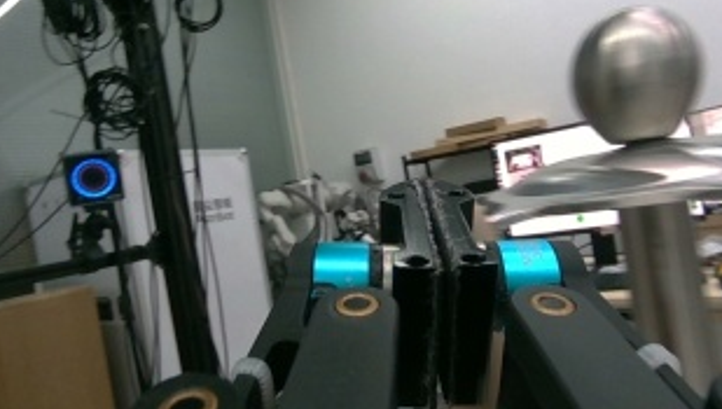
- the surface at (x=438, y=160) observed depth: 343.7 centimetres
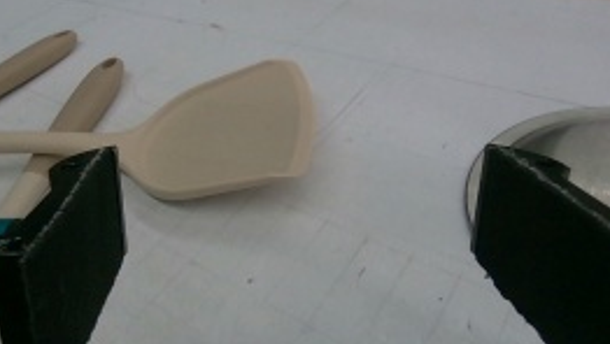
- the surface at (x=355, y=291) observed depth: 19.7 centimetres
